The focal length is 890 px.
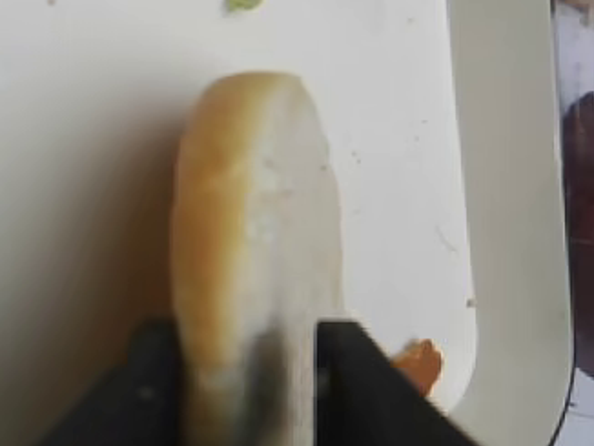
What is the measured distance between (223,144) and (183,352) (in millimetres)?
29

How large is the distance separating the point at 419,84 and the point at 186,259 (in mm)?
126

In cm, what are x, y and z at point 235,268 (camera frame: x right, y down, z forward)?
(-0.8, 0.6, 11.4)

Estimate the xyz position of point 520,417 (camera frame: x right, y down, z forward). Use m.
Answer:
(0.061, 0.053, 0.252)

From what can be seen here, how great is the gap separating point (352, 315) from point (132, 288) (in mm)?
67

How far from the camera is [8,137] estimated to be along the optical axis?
143 millimetres

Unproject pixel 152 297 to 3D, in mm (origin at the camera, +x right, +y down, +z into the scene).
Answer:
(-27, 14, 169)

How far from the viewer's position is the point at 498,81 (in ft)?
0.77

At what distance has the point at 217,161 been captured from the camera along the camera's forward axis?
119 mm

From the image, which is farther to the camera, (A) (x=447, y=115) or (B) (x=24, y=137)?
(A) (x=447, y=115)

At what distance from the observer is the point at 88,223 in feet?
0.51

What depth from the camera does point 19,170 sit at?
0.14 m

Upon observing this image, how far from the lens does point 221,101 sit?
0.417ft

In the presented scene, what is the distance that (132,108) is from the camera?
16.0 cm

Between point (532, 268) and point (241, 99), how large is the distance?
144 millimetres

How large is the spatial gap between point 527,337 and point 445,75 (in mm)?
77

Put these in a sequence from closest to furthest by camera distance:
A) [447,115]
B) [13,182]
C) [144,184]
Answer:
[13,182]
[144,184]
[447,115]

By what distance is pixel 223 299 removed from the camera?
0.370 ft

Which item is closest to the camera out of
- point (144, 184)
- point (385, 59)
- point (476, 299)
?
point (144, 184)

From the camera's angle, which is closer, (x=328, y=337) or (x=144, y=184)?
(x=328, y=337)

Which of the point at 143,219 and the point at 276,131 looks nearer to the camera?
the point at 276,131

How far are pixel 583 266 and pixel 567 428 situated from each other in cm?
8.6

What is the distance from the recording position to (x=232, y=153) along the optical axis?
0.12 metres
